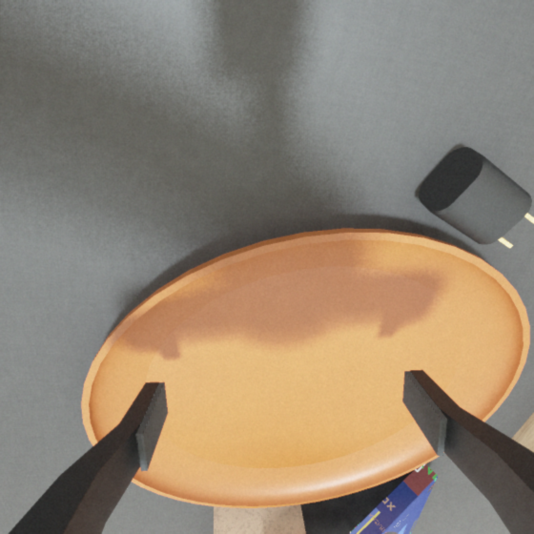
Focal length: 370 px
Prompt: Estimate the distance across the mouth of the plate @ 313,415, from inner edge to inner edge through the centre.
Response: around 0.232 metres

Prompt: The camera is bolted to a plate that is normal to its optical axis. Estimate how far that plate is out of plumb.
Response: around 52°

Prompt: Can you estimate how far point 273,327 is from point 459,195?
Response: around 0.100 metres

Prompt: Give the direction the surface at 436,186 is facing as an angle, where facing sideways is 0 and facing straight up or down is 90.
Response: around 0°

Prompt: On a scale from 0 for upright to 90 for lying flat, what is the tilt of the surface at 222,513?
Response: around 0°

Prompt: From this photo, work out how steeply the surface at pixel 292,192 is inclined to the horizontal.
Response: around 0°

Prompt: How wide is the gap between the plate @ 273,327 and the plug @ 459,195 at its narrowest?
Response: around 0.005 metres

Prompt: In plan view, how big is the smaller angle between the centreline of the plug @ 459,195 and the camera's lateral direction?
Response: around 33°

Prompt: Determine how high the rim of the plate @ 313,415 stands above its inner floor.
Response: around 0.015 metres

